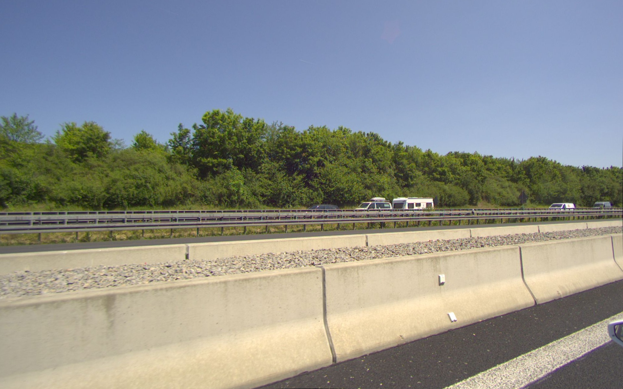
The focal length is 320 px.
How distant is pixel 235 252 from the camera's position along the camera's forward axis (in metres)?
5.18

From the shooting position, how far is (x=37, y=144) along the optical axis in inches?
1542

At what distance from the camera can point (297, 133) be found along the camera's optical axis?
153 ft

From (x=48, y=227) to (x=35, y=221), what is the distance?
10.4 feet

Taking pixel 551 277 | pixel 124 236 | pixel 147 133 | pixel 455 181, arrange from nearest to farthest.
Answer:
pixel 551 277, pixel 124 236, pixel 147 133, pixel 455 181

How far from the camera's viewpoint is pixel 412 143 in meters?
68.8

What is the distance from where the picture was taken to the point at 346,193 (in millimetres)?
48922

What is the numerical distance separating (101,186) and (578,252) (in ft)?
129

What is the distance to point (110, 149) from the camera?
134 ft

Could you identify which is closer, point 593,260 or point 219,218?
point 593,260

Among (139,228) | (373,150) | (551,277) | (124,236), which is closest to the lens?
(551,277)

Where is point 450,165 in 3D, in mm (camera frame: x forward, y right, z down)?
(67303, 28803, -6267)

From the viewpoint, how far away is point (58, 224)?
14074 mm

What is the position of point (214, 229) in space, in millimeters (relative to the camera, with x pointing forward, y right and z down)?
(19332, -6019, 1921)

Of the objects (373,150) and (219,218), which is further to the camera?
(373,150)

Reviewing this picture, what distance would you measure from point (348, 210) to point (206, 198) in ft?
77.0

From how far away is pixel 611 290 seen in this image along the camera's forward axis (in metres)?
5.21

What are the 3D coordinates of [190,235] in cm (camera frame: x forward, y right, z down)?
(1551, -599, 182)

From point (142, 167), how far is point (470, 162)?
211ft

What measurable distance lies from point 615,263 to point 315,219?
15568 mm

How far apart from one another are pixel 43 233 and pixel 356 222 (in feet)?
62.1

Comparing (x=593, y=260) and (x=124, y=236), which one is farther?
(x=124, y=236)

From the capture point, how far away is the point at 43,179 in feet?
110
